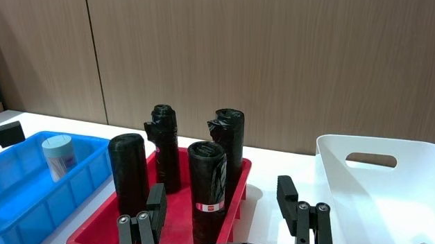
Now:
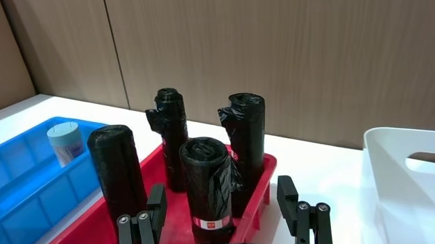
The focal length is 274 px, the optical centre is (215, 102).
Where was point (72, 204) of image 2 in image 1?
[71, 209]
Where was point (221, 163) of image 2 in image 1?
[221, 158]
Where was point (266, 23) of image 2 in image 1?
[239, 52]
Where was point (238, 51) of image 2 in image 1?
[214, 74]
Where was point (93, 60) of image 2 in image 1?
[73, 78]
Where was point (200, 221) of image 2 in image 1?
[202, 205]
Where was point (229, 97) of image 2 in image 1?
[216, 111]
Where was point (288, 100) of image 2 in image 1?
[255, 115]
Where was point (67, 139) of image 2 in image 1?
[60, 151]
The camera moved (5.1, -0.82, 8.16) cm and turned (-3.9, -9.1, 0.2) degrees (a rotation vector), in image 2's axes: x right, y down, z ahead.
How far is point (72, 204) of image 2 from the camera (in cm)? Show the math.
Same point in image 1: (71, 209)
Lens distortion: small
With the camera's turn undone = (71, 209) rotated by (3.9, 9.1, -0.2) degrees = (125, 182)
Disparity in x = 125 - 72 = 53 px
Pixels from centre = 125 - 215 = -90 px
Depth = (focal length × move right - pixels from centre × move ahead) / disparity = (274 × 5.1 - (-90) × 8.16) / 53 = (1397.4 - (-734.4)) / 53 = 2131.8 / 53 = 40.2 cm
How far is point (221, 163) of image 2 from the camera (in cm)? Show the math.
Same point in image 1: (221, 158)
Lens distortion: small
With the camera's turn undone = (221, 158) rotated by (3.9, 9.1, -0.2) degrees = (265, 139)
Disparity in x = 265 - 221 = 44 px
Pixels from centre = 265 - 215 = 50 px
Depth = (focal length × move right - pixels from centre × move ahead) / disparity = (274 × 5.1 - 50 × 8.16) / 44 = (1397.4 - 408) / 44 = 989.4 / 44 = 22.5 cm
